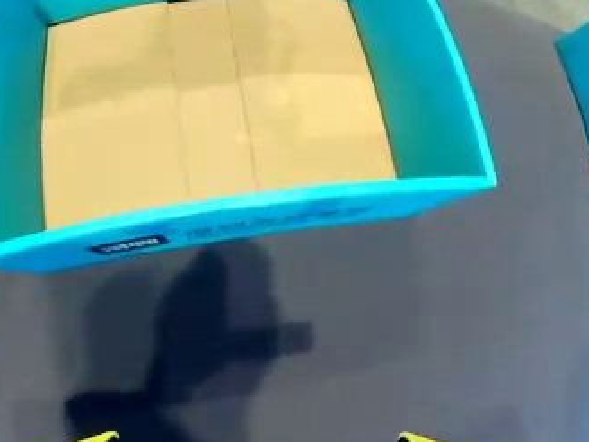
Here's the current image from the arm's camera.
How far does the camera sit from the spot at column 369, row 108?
15.6 inches
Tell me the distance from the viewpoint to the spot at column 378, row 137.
15.4 inches
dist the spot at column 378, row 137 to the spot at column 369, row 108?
1.3 inches
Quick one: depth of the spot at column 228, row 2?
15.1 inches
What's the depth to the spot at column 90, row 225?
7.5 inches
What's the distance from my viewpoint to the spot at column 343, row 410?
13.4 inches
